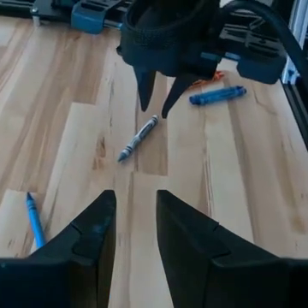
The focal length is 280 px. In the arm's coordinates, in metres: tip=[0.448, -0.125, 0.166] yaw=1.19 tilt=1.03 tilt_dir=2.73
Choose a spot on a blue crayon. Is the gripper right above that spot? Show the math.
Blue crayon: at (35, 219)
Where the gripper would land: (114, 301)
Error right in the image ~ -0.079 m
Error up in the image ~ 0.072 m
Image right, in the arm's axes = (cos(yaw), sin(yaw)) = (cos(1.19), sin(1.19)) = (0.372, 0.928)
Image up, in the arm's axes = (-sin(yaw), cos(yaw)) = (-0.928, 0.372)
Move = error right * image right + error up * image up = -0.079 * (0.372, 0.928) + 0.072 * (-0.928, 0.372) = (-0.096, -0.047) m
Goal = tip + move = (0.448, -0.125) + (-0.096, -0.047) = (0.352, -0.172) m
Distance to move = sqrt((-0.096)**2 + (-0.047)**2) = 0.107 m
Lined up (within 0.02 m)? 0.107 >= 0.02, so no
